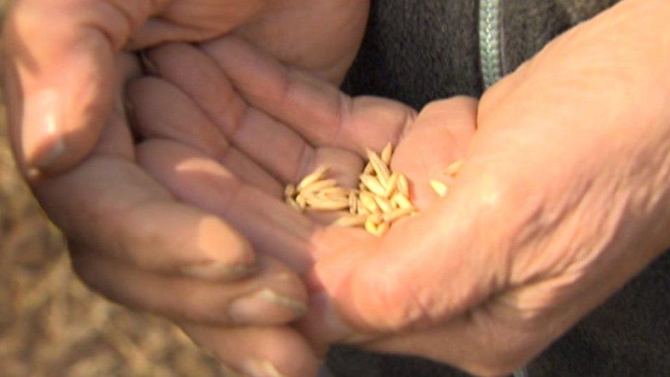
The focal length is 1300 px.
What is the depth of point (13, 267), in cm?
38.5
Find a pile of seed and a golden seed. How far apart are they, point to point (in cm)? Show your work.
Pile of seed: at (365, 198), depth ≈ 32.3 cm
Golden seed: at (327, 204), depth ≈ 32.0 cm
Gap in the image plane ≈ 1.0 cm
Depth gap = 32.3 − 32.0 = 0.3 cm
Distance = √(gap in the image plane² + depth gap²) = √(1.0² + 0.3²) = 1.0 cm
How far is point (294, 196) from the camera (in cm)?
32.6
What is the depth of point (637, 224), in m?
0.29
